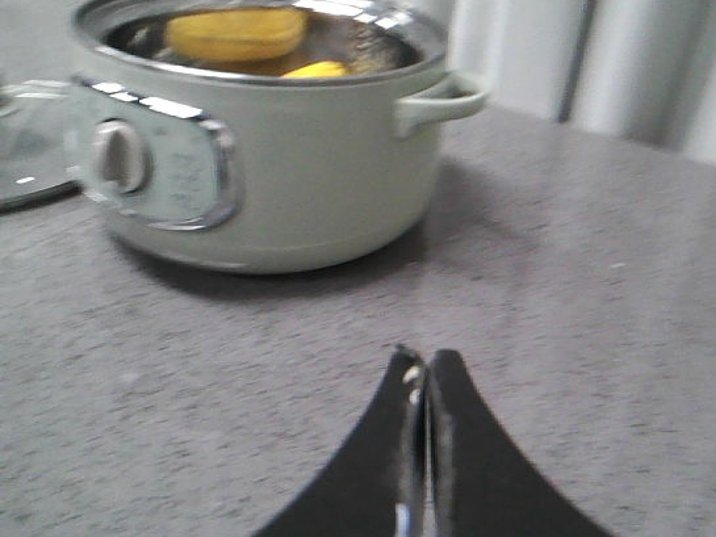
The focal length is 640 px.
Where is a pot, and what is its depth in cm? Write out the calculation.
Pixel: (288, 184)
Edges: (69, 121), (441, 132)
Size in the image = √((441 - 69)² + (132 - 121)²) = 372 px
Actual size ≈ 21.7 cm
Depth = focal length × actual size / size in the image = 640 × 21.7 / 372 = 37.3 cm
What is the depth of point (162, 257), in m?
0.411
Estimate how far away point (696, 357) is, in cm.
38.4
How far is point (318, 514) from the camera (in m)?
0.069
